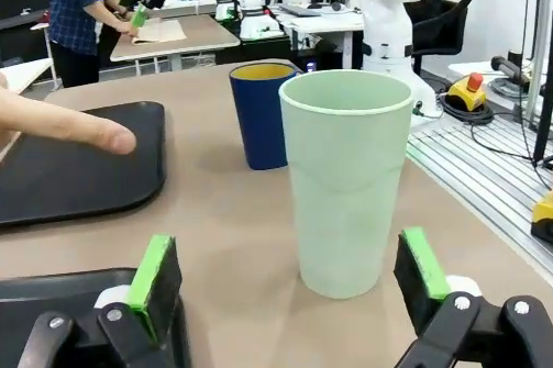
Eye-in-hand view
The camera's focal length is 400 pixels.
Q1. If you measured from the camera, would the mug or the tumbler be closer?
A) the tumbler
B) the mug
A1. A

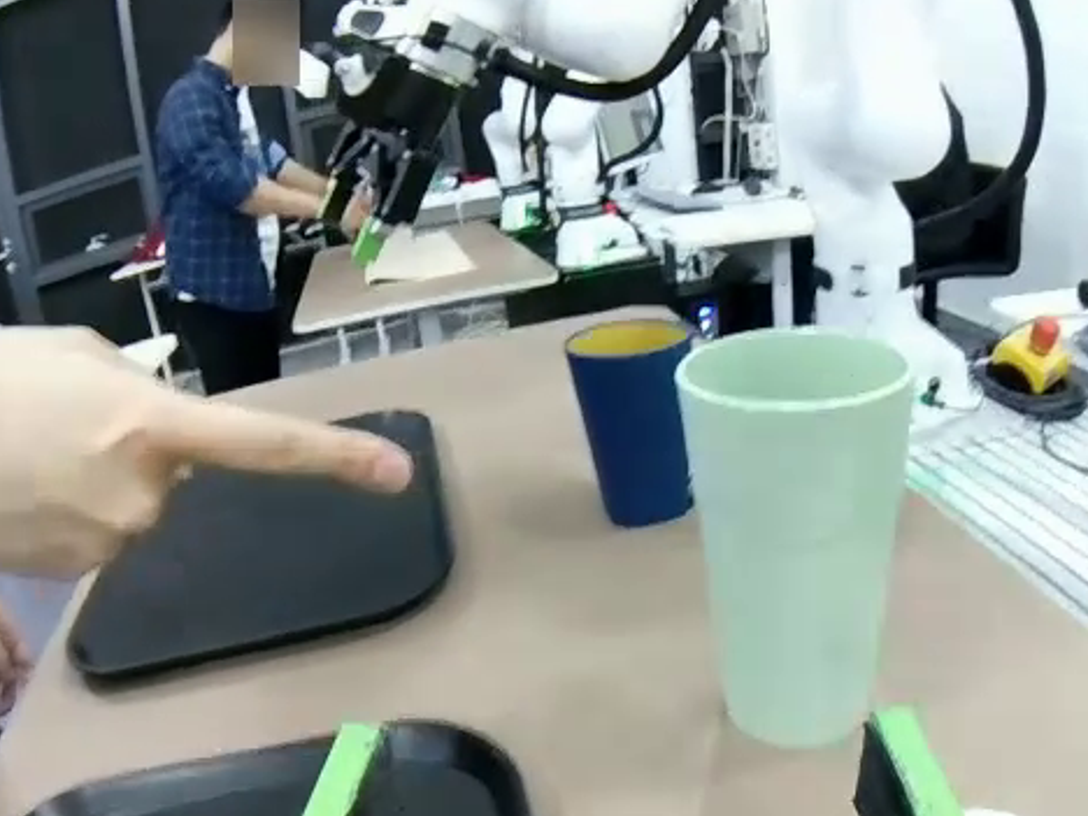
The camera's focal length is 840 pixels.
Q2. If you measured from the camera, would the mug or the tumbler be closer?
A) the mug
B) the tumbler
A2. B

